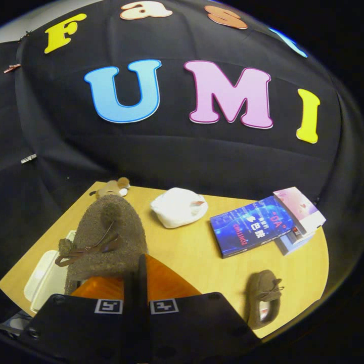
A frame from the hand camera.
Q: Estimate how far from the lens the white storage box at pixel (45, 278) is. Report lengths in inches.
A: 7.5 inches or so.
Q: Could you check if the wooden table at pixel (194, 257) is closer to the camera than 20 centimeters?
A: no
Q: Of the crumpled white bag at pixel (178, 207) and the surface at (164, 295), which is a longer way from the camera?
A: I'd go with the crumpled white bag at pixel (178, 207).
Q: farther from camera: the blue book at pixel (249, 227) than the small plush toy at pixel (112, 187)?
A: no
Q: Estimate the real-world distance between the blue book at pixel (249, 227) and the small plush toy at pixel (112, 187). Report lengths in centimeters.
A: Around 57.6 centimeters, point to point.
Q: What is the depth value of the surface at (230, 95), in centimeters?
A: Around 55.4 centimeters.
